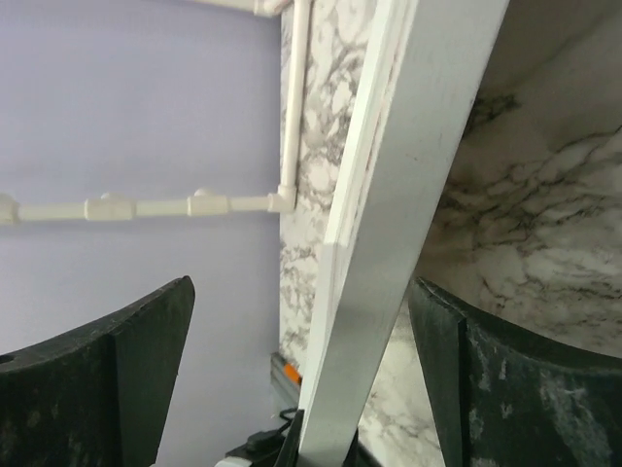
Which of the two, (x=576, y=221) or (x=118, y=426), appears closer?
(x=118, y=426)

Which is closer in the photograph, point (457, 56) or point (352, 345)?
point (457, 56)

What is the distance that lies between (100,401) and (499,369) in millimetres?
87

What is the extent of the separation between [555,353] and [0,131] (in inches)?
32.46

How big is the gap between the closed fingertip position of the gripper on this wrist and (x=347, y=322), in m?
0.03

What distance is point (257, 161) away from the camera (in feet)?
2.63

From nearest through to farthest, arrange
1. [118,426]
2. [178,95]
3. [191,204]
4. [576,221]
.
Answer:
[118,426], [576,221], [191,204], [178,95]

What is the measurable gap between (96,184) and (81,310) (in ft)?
0.77

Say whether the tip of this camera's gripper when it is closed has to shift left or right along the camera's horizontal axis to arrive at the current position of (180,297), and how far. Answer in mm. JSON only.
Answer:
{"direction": "left", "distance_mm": 42}

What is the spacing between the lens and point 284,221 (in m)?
0.76

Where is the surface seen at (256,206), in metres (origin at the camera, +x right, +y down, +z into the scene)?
(-0.100, -0.051, 0.659)

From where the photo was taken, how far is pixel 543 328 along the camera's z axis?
25.6 centimetres

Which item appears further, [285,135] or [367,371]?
[285,135]

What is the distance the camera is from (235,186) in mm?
789

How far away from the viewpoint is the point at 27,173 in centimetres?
64.9

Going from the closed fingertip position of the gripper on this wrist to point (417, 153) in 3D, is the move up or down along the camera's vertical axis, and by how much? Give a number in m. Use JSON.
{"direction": "up", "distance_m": 0.047}

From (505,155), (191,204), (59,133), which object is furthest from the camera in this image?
(59,133)

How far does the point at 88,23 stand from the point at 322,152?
492mm

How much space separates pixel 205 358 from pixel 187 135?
1.490 ft

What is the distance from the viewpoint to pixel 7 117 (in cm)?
63.4

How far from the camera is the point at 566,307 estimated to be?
0.794ft

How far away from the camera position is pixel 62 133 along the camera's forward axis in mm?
665

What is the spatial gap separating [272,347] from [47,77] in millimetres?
669

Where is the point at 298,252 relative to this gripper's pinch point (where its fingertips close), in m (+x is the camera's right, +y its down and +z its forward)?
(-0.021, 0.009, 0.535)

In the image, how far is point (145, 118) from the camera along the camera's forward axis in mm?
715

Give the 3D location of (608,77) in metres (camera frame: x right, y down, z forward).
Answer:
(0.170, -0.092, 0.217)

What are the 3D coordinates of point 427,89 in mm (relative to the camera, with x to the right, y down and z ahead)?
(35, -45, 117)
